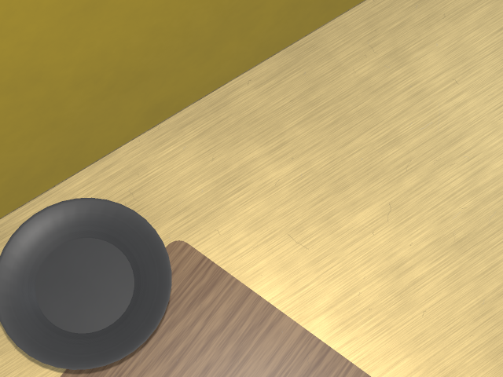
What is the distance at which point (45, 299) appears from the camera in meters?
0.889

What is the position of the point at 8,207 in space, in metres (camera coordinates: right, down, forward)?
(-0.346, 0.027, 1.401)

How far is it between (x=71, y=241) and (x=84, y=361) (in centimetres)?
11.6

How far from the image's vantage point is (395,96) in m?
0.971

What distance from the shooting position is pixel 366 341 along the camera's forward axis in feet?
2.897

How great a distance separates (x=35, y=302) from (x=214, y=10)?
0.539 metres

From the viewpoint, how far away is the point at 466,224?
924 mm

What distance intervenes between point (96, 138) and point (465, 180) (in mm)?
619

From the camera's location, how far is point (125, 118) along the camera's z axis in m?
1.389

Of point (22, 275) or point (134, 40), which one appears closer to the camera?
point (22, 275)

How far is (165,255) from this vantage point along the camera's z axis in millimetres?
892

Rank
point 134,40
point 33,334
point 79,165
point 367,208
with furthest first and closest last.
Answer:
point 79,165 → point 134,40 → point 367,208 → point 33,334

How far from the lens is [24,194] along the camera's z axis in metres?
1.397

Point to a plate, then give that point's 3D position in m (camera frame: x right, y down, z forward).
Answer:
(83, 283), at (-0.152, 0.087, 0.895)

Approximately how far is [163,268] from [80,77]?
0.414 metres

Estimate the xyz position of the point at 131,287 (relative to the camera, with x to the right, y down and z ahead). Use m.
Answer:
(-0.109, 0.089, 0.894)

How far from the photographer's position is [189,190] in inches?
36.72

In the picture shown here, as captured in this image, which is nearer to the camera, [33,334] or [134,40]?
[33,334]
